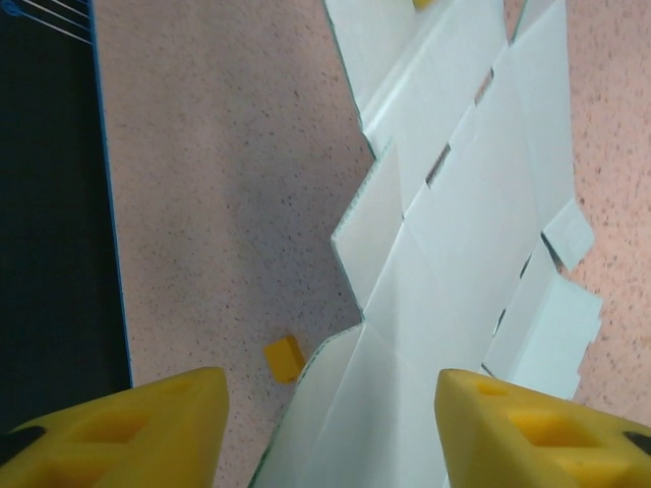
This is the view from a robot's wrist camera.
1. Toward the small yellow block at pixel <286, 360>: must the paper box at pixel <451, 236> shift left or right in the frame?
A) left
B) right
A) left
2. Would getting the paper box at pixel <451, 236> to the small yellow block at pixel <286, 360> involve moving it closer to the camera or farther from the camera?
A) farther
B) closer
A) farther
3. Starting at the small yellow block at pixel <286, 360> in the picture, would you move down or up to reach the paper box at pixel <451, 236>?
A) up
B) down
A) up
